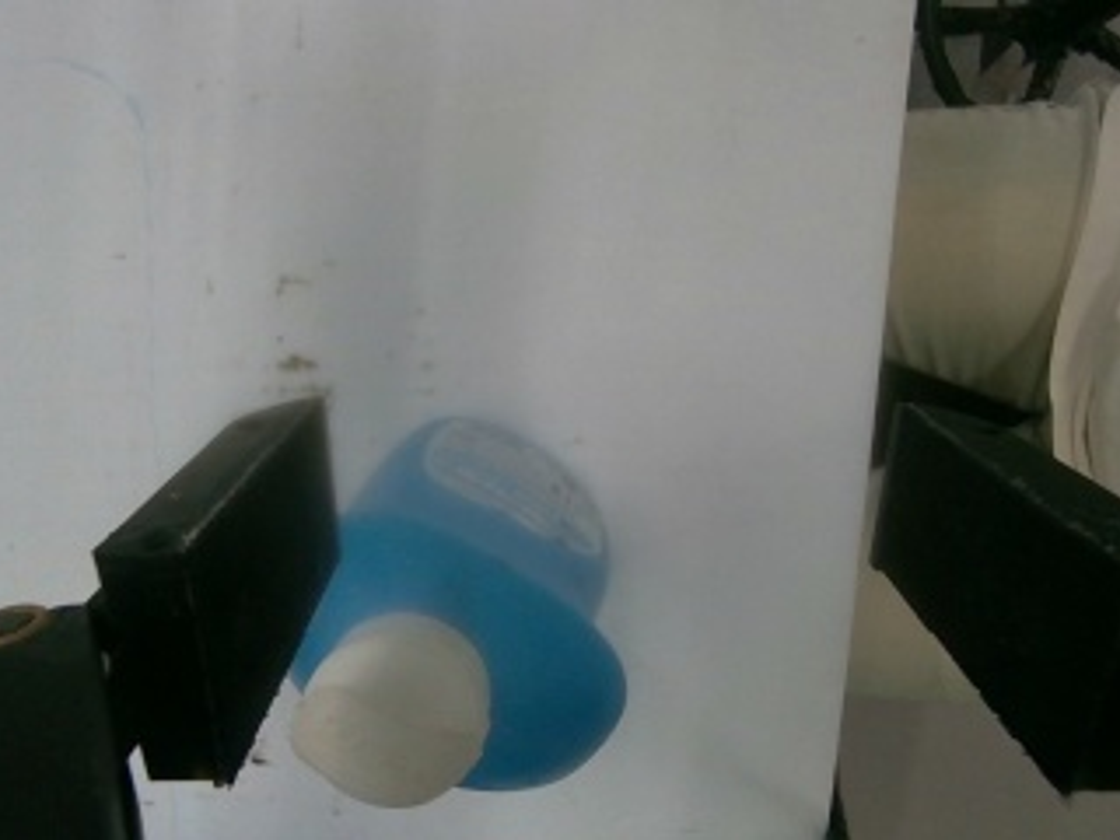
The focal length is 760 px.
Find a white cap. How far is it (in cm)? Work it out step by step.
Location: (390, 726)
Edges: (333, 779), (467, 645)
Size in pixels = sqrt((467 - 333)^2 + (779 - 645)^2) = 190 px
Actual size ≈ 3.2 cm
Distance from the camera = focal length * actual size / size in pixels = 760 * 3.2 / 190 = 12.8 cm
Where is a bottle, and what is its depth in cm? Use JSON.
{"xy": [456, 673], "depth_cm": 13.6}
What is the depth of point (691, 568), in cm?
32.3
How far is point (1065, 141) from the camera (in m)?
0.405
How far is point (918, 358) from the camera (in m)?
0.467
